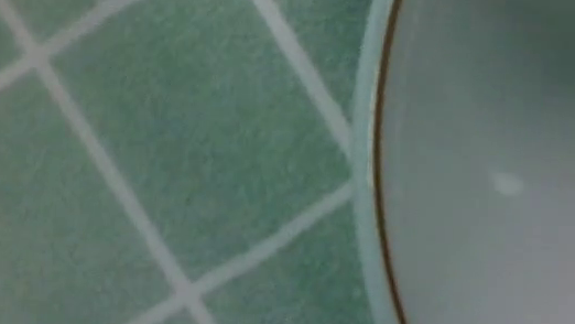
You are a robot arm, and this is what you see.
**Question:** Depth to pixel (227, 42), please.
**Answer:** 0.172 m

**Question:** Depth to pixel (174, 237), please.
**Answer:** 0.175 m

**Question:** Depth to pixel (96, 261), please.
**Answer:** 0.175 m

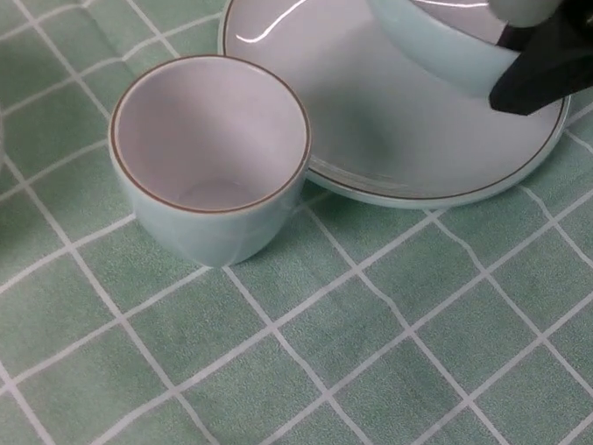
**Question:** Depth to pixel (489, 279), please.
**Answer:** 0.361 m

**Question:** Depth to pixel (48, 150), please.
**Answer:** 0.378 m

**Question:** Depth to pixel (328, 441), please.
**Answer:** 0.321 m

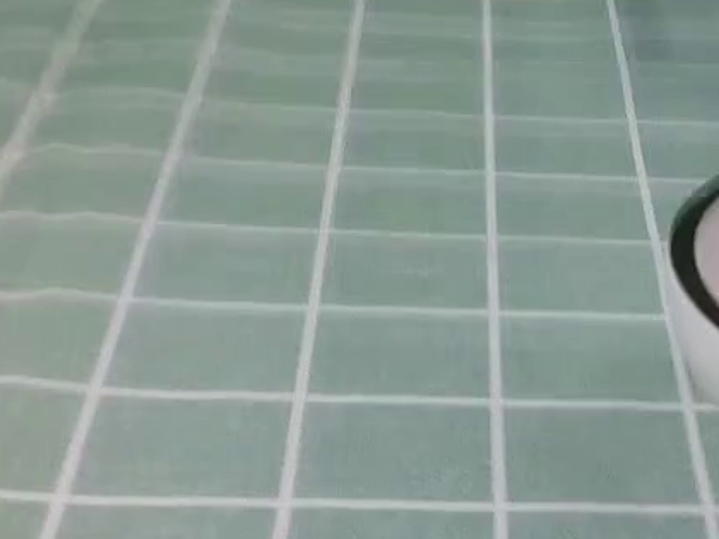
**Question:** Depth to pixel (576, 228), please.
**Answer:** 0.448 m

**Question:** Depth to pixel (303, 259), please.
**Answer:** 0.432 m

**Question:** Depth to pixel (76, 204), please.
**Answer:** 0.457 m

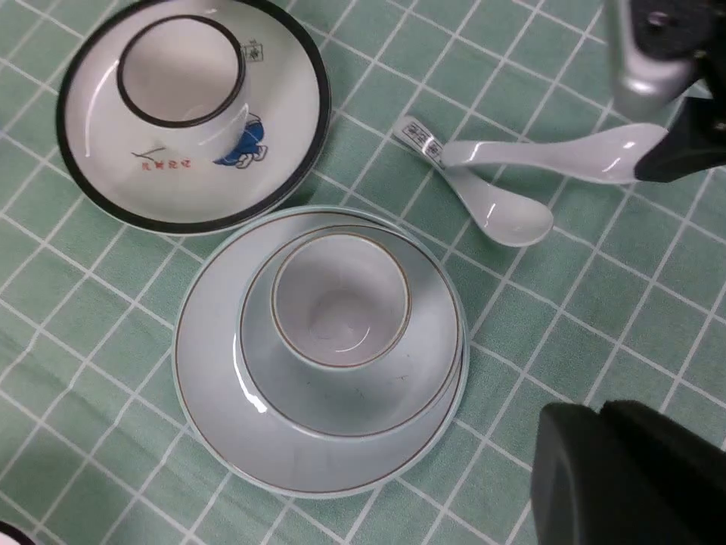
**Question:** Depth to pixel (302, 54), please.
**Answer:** 0.477 m

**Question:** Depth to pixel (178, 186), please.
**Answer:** 0.462 m

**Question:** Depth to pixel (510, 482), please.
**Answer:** 0.407 m

